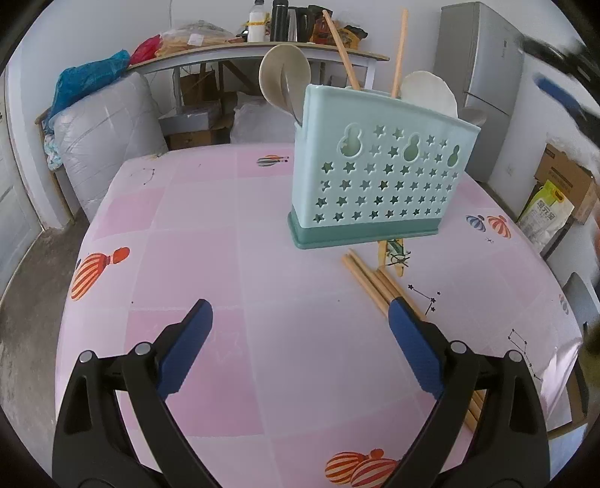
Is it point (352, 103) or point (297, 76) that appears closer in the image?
point (352, 103)

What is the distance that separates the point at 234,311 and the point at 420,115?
8.21 inches

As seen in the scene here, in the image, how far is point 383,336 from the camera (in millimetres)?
155

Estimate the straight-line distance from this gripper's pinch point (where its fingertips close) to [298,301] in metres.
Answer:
0.04

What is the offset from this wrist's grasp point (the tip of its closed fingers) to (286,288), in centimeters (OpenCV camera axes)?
(-1.2, 0.5, 5.1)

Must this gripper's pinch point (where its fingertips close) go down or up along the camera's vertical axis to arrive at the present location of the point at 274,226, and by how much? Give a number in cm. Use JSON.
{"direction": "up", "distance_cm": 4.7}

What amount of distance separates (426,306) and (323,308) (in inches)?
3.72

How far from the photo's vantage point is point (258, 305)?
168 millimetres

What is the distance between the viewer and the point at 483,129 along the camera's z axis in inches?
50.35

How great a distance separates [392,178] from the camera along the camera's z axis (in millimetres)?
185

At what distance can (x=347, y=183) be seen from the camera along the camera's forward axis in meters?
0.18

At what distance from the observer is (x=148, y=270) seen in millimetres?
174

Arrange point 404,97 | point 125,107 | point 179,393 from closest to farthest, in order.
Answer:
point 179,393 → point 404,97 → point 125,107

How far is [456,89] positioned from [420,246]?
1899 millimetres

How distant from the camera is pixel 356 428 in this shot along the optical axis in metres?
0.10

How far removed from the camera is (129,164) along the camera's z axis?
33.2 centimetres

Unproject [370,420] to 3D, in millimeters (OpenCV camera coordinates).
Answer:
(44, 115, 108)

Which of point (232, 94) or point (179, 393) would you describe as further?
point (232, 94)

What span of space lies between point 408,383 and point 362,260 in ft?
0.40

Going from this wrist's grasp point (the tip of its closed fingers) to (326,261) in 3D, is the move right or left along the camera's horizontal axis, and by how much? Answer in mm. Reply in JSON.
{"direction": "right", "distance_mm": 23}

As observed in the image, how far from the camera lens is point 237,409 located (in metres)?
0.11

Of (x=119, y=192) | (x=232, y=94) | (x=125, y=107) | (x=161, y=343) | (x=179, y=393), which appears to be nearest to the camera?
(x=161, y=343)

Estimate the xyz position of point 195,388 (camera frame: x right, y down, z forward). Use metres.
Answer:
(-0.068, 0.096, 0.113)

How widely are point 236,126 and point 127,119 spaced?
63.6 cm

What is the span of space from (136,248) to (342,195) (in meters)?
0.21

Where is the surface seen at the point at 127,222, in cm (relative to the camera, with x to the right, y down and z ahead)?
(-20.8, -2.0, 21.8)

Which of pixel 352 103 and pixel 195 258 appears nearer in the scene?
pixel 352 103
